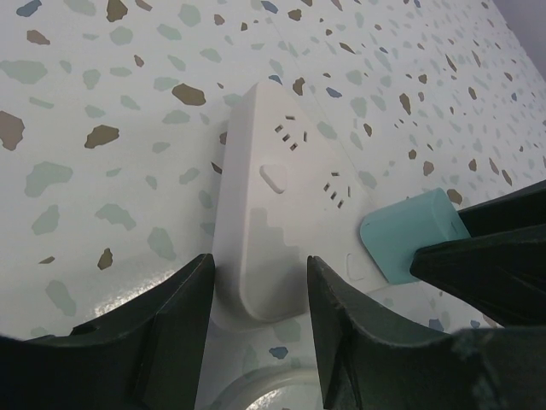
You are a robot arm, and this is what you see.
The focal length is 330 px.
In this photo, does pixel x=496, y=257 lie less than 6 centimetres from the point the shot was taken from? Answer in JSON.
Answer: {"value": false}
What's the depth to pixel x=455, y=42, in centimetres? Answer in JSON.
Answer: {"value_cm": 43}
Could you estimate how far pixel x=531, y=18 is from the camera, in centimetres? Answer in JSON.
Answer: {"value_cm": 56}
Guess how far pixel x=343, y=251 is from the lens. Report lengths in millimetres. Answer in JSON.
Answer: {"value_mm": 177}
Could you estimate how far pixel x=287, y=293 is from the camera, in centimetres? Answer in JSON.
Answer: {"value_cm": 15}
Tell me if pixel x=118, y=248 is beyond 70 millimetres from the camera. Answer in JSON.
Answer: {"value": true}
